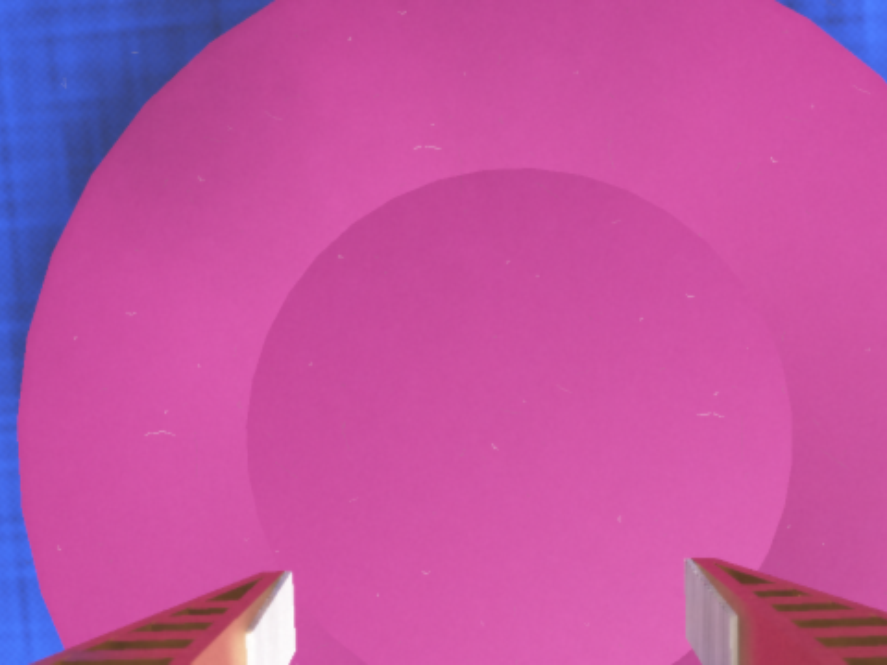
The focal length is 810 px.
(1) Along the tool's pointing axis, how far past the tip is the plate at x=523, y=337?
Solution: 7.1 cm
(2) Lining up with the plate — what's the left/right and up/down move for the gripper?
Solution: Right 1.1 cm; up 4.4 cm
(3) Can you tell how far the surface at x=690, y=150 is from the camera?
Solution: 20.6 cm
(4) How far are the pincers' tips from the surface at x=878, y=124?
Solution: 14.6 cm
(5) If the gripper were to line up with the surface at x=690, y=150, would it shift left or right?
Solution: Right
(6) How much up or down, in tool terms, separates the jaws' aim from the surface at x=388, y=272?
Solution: Up 6.1 cm
